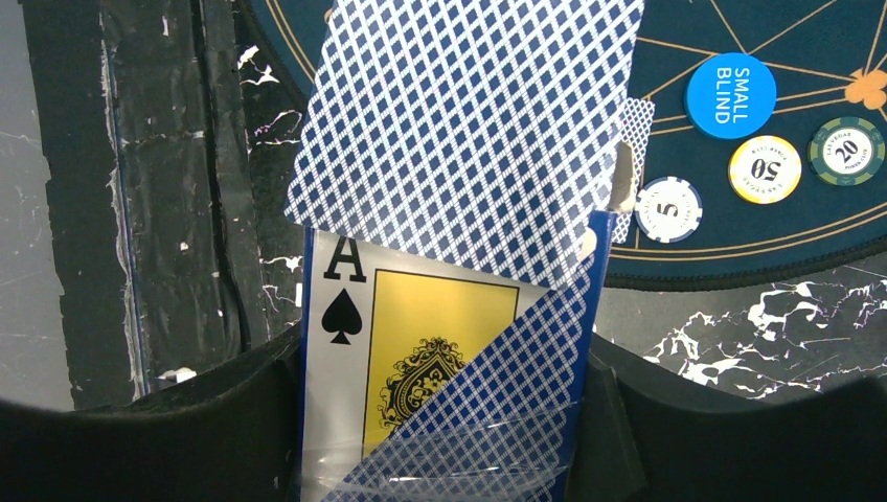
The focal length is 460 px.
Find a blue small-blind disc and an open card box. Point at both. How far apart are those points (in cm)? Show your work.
Blue small-blind disc: at (731, 96), depth ≈ 26.4 cm
Open card box: at (439, 357), depth ≈ 10.0 cm
Gap across the image ≈ 20.5 cm
Depth gap = 26.4 − 10.0 = 16.4 cm
Total distance = √(gap across the image² + depth gap²) = √(20.5² + 16.4²) = 26.3 cm
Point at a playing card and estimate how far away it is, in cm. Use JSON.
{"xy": [471, 126], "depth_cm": 9.2}
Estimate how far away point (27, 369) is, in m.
0.32
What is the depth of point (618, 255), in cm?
27.7
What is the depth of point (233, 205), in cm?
30.9
